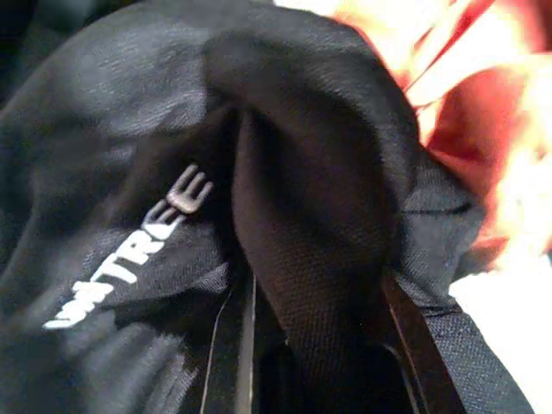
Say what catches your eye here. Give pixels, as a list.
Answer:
- black cloth (285, 224)

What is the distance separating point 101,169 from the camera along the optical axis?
0.104 meters
